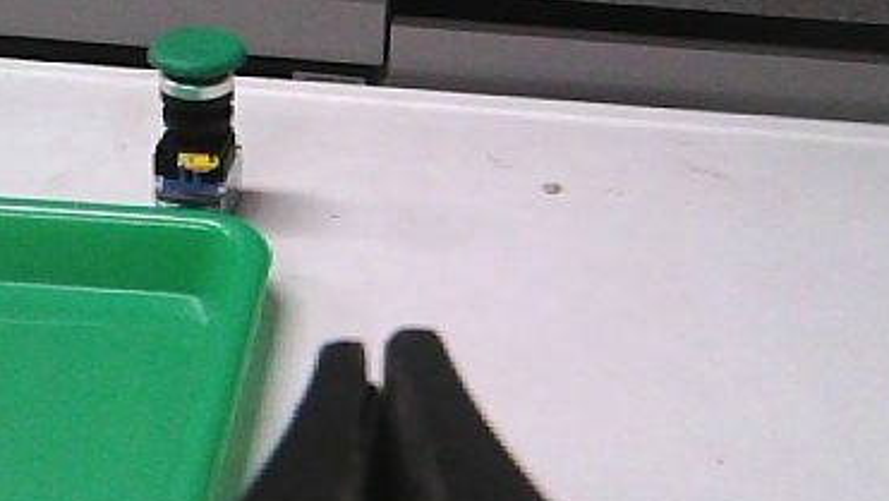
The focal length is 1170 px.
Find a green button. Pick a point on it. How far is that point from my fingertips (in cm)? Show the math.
Where the fingertips would meet: pixel (394, 425), depth ≈ 11.7 cm
Green button: pixel (190, 53), depth ≈ 45.5 cm
Ahead = object depth - fingertip depth = 45.5 - 11.7 = 33.8 cm
Right of the fingertips ≈ -7.7 cm
Down from the fingertips ≈ -5.2 cm
Distance = √(ahead² + right² + down²) = √(33.8² + (-7.7)² + (-5.2)²) = 35.1 cm
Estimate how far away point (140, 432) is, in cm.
37.7
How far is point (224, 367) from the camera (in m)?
0.37
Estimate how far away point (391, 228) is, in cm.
49.1
